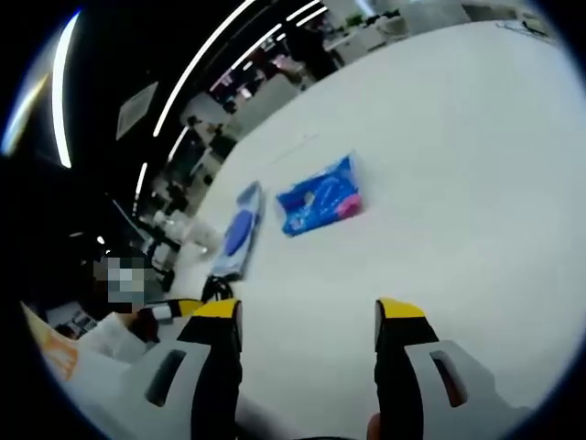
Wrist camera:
Compare the depth of the surface at column 199, row 346 and the surface at column 279, row 107; which is closer to the camera?
=> the surface at column 199, row 346
Compare the depth of the surface at column 367, row 238 and the surface at column 149, row 229; which is closer to the camera?
=> the surface at column 367, row 238
Compare the depth of the surface at column 319, row 84 and the surface at column 351, row 101; which is closer to the camera?
=> the surface at column 351, row 101
Give the depth of the surface at column 197, row 121 relative to the camera.
=> 3036 millimeters
Straight-line distance, the surface at column 367, row 238 to the surface at column 319, row 84?
=> 854 millimeters
